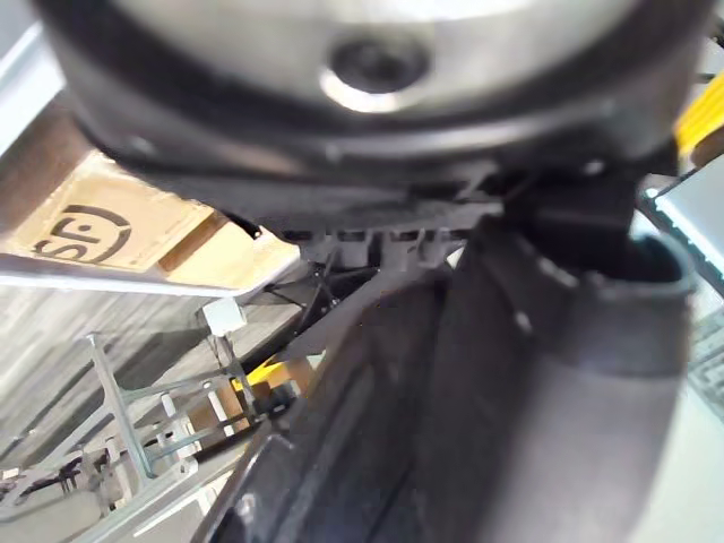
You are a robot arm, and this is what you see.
If you stretched a string from the point at [370, 387] straight to the point at [37, 242], how long would it be?
370mm
The point at [384, 358] and the point at [621, 54]: distance?
68mm
checking depth order, the point at [384, 358] or the point at [37, 242] nearer the camera?
the point at [384, 358]
Kindly provide the distance between the point at [358, 499] and the point at [407, 275].
58mm
The point at [621, 54] vs the point at [358, 499], which is nearer the lens?
the point at [621, 54]
